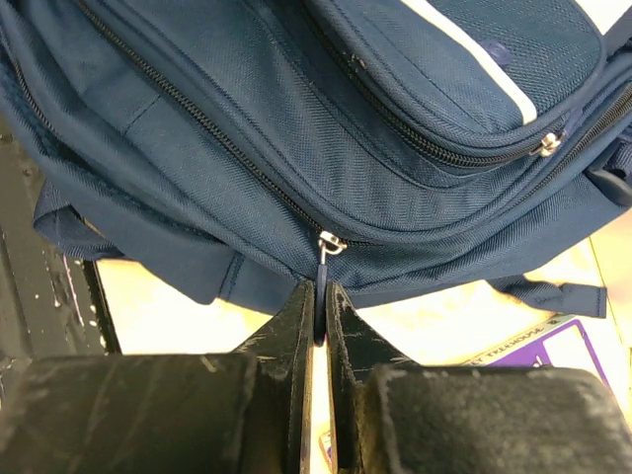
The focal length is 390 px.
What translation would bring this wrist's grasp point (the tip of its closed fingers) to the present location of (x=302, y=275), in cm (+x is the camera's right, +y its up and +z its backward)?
(-0.8, 0.4, -1.7)

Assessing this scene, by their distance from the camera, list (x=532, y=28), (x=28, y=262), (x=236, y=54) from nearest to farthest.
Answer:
(x=236, y=54) < (x=532, y=28) < (x=28, y=262)

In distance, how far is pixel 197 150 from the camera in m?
0.152

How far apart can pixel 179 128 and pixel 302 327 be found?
0.326 ft

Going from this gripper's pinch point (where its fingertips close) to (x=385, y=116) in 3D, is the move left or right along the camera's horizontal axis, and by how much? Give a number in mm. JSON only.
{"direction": "right", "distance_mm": 23}

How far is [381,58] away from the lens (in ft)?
0.417

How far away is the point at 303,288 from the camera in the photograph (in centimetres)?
13.2

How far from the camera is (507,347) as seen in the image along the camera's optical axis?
0.270 m

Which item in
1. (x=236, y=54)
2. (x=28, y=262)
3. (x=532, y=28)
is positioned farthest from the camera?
(x=28, y=262)

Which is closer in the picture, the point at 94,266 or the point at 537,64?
the point at 537,64

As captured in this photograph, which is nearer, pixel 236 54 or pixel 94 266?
pixel 236 54

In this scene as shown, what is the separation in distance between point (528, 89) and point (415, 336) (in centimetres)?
17.3

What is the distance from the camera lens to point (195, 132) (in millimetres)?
151

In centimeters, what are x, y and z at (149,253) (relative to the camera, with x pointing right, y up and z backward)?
(-8.3, -0.5, -18.4)

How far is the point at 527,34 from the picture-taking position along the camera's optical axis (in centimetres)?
16.8

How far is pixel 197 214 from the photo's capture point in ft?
0.508

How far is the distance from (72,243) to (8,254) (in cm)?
3.7

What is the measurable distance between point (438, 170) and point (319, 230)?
0.171 ft

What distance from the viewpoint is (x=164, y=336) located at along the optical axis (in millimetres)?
245

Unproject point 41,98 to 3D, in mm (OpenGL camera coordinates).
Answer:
(-109, 56, -148)

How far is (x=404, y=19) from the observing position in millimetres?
144

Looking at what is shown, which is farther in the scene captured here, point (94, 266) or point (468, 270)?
point (94, 266)

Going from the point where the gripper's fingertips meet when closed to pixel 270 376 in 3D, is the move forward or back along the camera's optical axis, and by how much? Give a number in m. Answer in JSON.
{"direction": "back", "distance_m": 0.109}

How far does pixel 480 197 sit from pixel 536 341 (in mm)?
159

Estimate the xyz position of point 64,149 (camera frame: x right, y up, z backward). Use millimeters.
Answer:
(-113, 41, -167)

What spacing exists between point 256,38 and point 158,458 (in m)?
0.146

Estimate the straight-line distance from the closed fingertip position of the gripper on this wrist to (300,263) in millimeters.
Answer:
18
